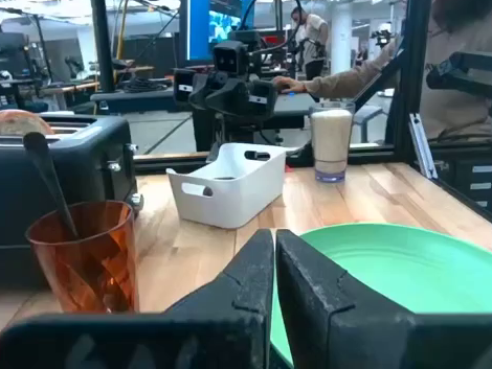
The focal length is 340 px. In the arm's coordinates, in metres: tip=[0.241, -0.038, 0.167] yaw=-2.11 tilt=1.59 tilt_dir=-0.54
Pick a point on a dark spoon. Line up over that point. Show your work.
Dark spoon: pixel (46, 181)
Spot straight below the gripper: below the picture
Offset right in the picture ≈ -0.203 m
Offset up in the picture ≈ 0.212 m
Picture right, in the arm's axes = (cos(yaw), sin(yaw)) = (cos(-2.11), sin(-2.11)) = (-0.513, -0.858)
Picture up, in the arm's axes = (-sin(yaw), cos(yaw)) = (0.858, -0.513)
Move = offset right × picture right + offset up × picture up = -0.203 × (-0.513, -0.858) + 0.212 × (0.858, -0.513) = (0.286, 0.065) m
Target = tip + move = (0.241, -0.038) + (0.286, 0.065) = (0.527, 0.027) m
Distance to move = √(0.286² + 0.065²) = 0.293 m
Lined up before moving (within 0.02 m)? 0.293 ≥ 0.02, so no
